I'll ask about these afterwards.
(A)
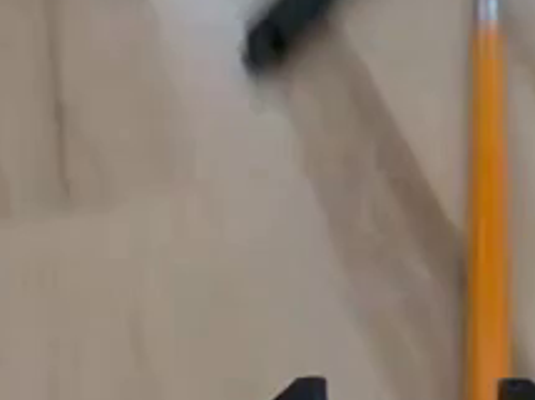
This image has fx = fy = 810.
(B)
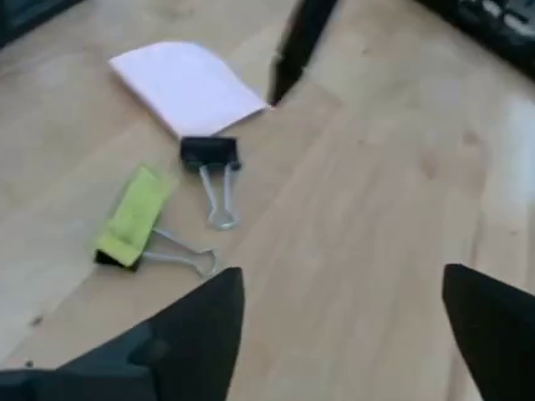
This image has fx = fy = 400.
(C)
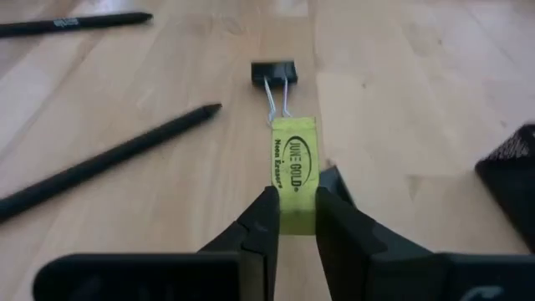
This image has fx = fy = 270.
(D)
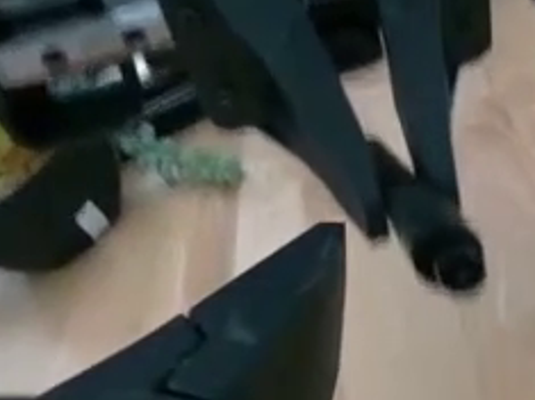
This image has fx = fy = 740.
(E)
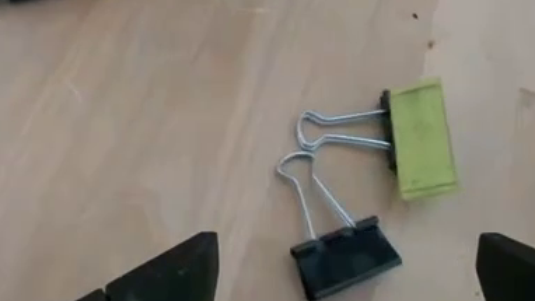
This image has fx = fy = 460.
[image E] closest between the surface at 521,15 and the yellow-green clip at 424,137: yellow-green clip at 424,137
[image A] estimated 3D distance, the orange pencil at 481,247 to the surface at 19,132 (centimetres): 10.3
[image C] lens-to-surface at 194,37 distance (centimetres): 24.4
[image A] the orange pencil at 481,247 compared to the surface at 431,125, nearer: orange pencil at 481,247
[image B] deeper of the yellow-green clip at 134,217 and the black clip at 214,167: black clip
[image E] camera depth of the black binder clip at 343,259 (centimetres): 15.0
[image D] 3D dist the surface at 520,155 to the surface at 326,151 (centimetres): 17.6
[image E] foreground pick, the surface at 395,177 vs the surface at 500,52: surface at 395,177
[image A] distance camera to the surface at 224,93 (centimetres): 19.2
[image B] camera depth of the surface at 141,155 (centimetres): 23.4
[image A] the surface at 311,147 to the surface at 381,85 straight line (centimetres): 2.9
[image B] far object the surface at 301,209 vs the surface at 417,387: surface at 301,209
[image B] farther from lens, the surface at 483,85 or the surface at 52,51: surface at 483,85
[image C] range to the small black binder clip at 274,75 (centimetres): 19.3
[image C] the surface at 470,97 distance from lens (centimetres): 20.8
